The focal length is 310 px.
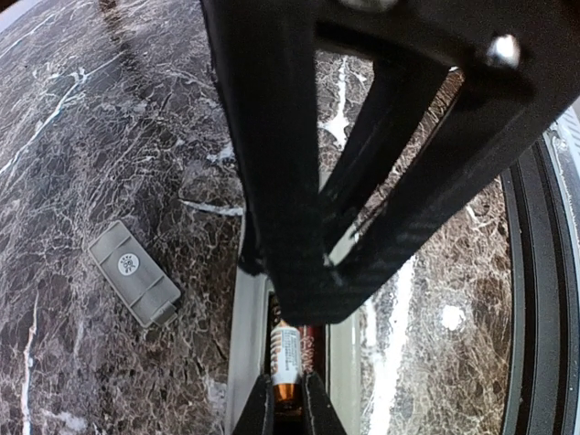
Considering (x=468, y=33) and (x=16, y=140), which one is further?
(x=16, y=140)

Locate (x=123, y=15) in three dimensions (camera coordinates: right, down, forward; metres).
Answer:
(-0.191, -0.235, 0.274)

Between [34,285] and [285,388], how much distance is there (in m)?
0.144

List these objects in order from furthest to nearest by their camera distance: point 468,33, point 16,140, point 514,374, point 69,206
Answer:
point 16,140
point 69,206
point 514,374
point 468,33

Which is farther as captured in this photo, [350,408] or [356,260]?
[350,408]

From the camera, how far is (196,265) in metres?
0.138

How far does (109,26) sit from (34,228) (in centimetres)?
25.4

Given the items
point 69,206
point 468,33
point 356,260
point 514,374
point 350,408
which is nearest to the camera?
point 468,33

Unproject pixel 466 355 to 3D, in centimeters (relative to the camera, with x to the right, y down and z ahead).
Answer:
(8.2, 6.3, 12.0)

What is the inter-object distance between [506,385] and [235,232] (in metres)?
0.154

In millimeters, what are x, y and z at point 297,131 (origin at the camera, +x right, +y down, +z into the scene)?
(1, -12, 42)

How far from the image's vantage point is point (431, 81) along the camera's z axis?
0.062 meters

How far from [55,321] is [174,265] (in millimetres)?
72

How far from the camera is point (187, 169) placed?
0.165 m

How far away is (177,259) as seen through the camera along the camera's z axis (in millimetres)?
140

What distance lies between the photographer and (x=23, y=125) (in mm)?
187

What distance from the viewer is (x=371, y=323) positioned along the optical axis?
0.128 metres

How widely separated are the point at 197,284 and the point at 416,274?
102 millimetres

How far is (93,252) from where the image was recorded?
136 millimetres

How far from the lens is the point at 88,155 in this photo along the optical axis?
16.9cm

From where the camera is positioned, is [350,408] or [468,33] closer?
[468,33]

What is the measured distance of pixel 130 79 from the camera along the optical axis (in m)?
0.207

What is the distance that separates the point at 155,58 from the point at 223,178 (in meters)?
0.146
